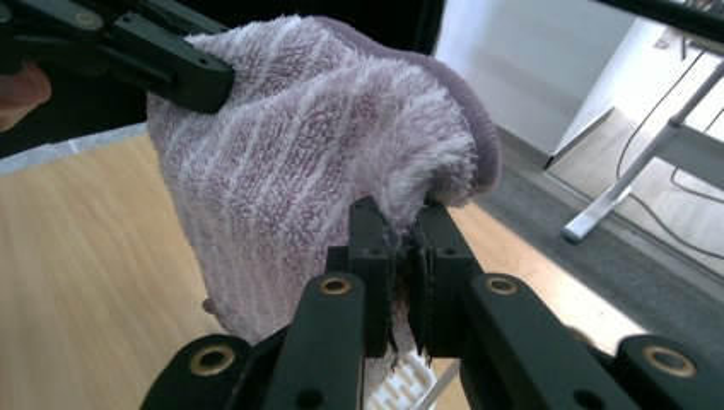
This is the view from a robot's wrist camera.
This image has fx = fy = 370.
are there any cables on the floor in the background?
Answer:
yes, there are dark cables on the floor over on the right.
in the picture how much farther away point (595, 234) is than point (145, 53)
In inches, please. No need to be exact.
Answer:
51 inches.
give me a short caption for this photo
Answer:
fluffy striped cloth held by two black grippers
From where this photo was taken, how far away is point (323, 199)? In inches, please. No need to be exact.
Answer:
4 inches.
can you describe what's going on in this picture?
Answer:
two black grippers are holding up a fluffy, pale purple striped cloth above a light wood surface. one grips it from the upper left and the other from the bottom of the view. behind it there's a grey floor strip, a white panel and some dark cables near a metal leg.
